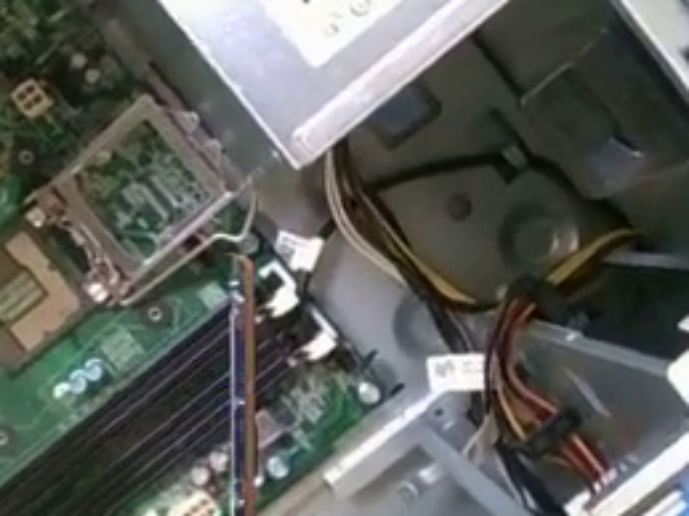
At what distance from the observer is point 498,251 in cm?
41.6

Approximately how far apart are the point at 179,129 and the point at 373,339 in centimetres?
11.2

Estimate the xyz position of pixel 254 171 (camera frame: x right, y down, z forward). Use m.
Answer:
(-0.030, -0.028, 0.343)

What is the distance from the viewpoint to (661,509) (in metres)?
0.260

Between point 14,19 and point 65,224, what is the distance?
7.7cm

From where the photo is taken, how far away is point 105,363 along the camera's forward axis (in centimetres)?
38.4

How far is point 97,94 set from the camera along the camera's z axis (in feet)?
1.247

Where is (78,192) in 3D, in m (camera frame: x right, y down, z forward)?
(-0.097, -0.024, 0.374)

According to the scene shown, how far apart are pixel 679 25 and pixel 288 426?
0.206 m

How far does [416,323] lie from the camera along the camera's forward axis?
41.2cm

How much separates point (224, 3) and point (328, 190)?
145 millimetres

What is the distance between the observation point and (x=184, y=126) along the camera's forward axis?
36.0 cm

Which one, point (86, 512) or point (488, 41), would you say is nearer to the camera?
point (86, 512)

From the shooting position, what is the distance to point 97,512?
14.96 inches

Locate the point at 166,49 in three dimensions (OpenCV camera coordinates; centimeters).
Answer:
(-5.7, -6.6, 33.1)

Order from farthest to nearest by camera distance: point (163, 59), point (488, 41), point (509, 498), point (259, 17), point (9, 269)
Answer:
point (488, 41) → point (9, 269) → point (163, 59) → point (509, 498) → point (259, 17)

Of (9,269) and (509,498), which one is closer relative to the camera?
(509,498)

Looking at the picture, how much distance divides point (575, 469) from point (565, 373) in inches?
2.17

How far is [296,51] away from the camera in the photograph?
9.81 inches

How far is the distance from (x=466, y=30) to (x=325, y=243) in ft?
0.524

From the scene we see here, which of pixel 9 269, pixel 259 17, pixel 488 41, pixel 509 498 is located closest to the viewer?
pixel 259 17

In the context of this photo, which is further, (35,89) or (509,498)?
(35,89)

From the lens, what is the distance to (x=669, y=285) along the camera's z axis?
311 mm
